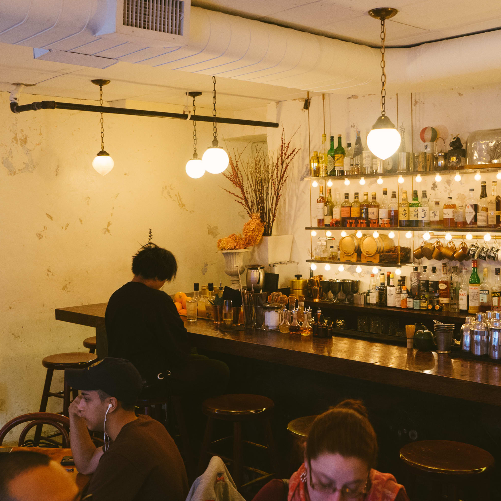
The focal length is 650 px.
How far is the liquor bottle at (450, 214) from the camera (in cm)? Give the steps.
Opposite edges: (449, 195), (449, 228)
Actual size ≈ 26.2 cm
Size in pixels = 228 - 195 = 33 px
Depth = focal length * actual size / size in pixels = 650 * 26.2 / 33 = 516.1 cm
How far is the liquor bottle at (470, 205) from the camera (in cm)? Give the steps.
Opposite edges: (472, 188), (470, 227)
Actual size ≈ 30.6 cm
Size in pixels = sqrt((472 - 470)^2 + (227 - 188)^2) = 39 px
Depth = focal length * actual size / size in pixels = 650 * 30.6 / 39 = 510.0 cm
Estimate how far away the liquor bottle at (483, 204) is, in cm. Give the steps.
Opposite edges: (484, 180), (482, 227)
Actual size ≈ 36.0 cm
Size in pixels = sqrt((484 - 482)^2 + (227 - 180)^2) = 47 px
Depth = focal length * actual size / size in pixels = 650 * 36.0 / 47 = 497.9 cm
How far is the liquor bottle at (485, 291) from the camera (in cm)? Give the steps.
Opposite edges: (485, 265), (484, 311)
Actual size ≈ 34.8 cm
Size in pixels = sqrt((485 - 484)^2 + (311 - 265)^2) = 46 px
Depth = focal length * actual size / size in pixels = 650 * 34.8 / 46 = 491.7 cm
